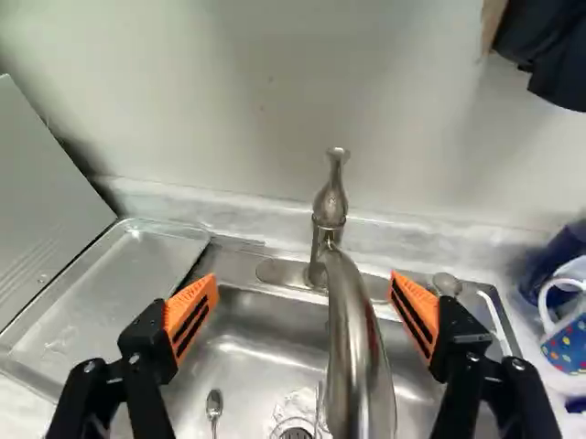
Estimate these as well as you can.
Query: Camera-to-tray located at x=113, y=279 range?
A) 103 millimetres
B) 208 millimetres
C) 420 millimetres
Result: C) 420 millimetres
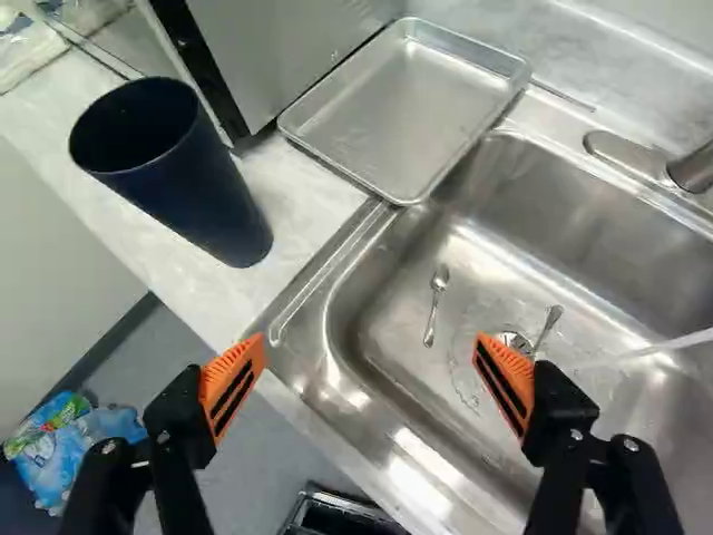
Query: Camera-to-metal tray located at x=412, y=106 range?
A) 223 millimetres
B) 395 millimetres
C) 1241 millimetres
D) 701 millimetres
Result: B) 395 millimetres
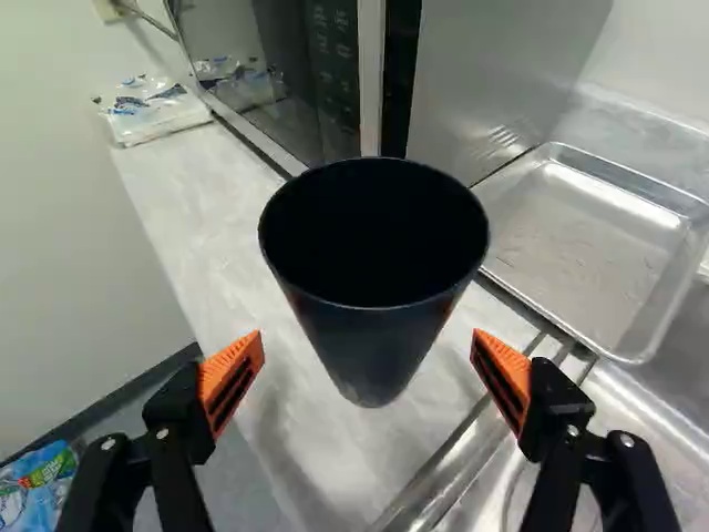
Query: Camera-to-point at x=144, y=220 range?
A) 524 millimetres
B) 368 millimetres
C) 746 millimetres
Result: B) 368 millimetres
